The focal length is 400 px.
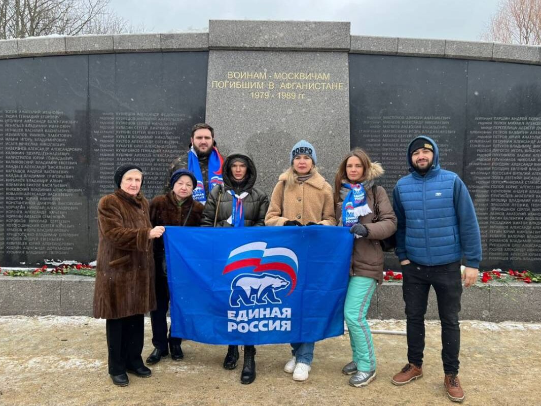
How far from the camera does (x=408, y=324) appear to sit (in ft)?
11.9

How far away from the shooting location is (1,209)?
5.93 m

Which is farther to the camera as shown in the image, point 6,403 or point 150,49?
point 150,49

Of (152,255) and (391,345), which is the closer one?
(152,255)

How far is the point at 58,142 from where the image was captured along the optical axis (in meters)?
5.92

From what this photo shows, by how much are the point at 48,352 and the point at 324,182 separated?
3362 millimetres

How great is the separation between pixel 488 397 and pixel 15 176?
6.43 metres

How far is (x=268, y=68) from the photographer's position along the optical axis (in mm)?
5711

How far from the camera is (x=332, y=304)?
367 centimetres

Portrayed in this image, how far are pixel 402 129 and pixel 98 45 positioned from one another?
4.57 m

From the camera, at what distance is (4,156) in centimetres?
590

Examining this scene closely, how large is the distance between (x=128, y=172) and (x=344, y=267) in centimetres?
209

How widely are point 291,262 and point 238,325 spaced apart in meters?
0.75

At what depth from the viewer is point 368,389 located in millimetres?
3504

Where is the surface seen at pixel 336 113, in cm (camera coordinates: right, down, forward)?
(93, -126, 568)

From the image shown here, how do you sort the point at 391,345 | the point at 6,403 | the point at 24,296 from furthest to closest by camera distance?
the point at 24,296, the point at 391,345, the point at 6,403

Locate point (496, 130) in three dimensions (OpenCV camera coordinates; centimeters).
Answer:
(328, -105, 583)

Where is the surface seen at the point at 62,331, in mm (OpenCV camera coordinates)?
(-2475, 1525, 4816)

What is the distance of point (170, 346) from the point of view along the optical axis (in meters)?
4.13

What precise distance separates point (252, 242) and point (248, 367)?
115 centimetres

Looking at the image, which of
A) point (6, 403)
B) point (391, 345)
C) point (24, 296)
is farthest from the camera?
point (24, 296)

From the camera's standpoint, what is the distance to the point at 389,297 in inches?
205

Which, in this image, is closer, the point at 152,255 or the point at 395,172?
the point at 152,255
